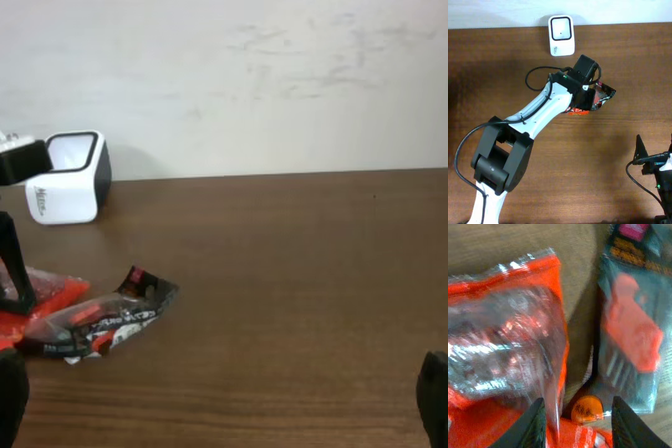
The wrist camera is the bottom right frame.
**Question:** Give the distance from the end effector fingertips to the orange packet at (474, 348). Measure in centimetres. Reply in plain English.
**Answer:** The orange packet at (474, 348) lies roughly 6.1 centimeters from the fingertips.

